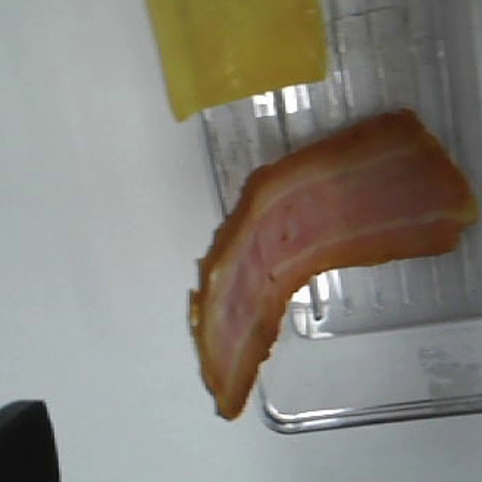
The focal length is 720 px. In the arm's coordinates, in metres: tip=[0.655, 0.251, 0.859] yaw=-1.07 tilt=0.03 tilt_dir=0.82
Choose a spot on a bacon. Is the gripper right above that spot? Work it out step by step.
Bacon: pixel (373, 194)
Going straight down, the gripper lands at: (344, 228)
Error right in the image ≈ 0.009 m
Error up in the image ≈ 0.011 m
Image right, in the arm's axes = (cos(yaw), sin(yaw)) = (cos(-1.07), sin(-1.07)) = (0.480, -0.877)
Image up, in the arm's axes = (-sin(yaw), cos(yaw)) = (0.877, 0.480)
Move = error right · image right + error up · image up = 0.009 · (0.480, -0.877) + 0.011 · (0.877, 0.480) = (0.014, -0.003) m
Target = tip + move = (0.655, 0.251) + (0.014, -0.003) = (0.669, 0.248) m
Length of the move = √(0.014² + (-0.003)²) = 0.014 m
Lined up (within 0.02 m)? 0.014 < 0.02, so yes
